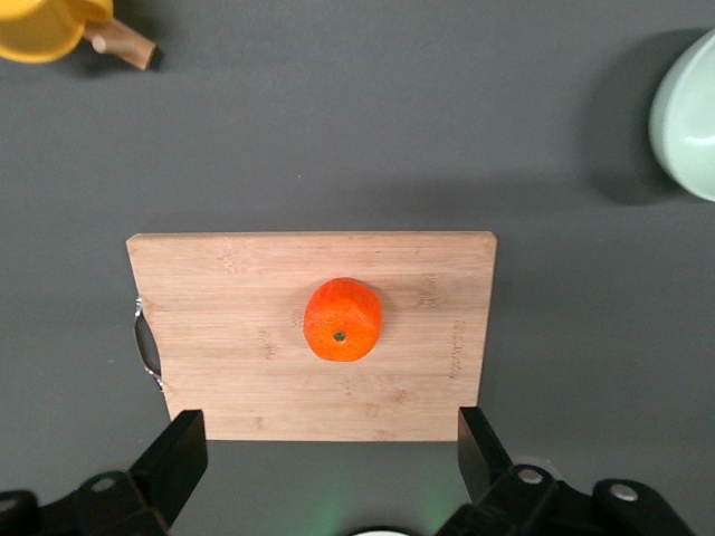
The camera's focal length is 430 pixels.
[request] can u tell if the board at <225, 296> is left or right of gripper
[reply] left
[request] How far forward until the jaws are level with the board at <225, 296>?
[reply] 247 mm
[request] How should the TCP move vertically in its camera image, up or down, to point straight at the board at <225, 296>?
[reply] up
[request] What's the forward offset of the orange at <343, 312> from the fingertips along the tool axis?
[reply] 193 mm
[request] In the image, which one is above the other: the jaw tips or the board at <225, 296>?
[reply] the board at <225, 296>
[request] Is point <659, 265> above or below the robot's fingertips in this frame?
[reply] above
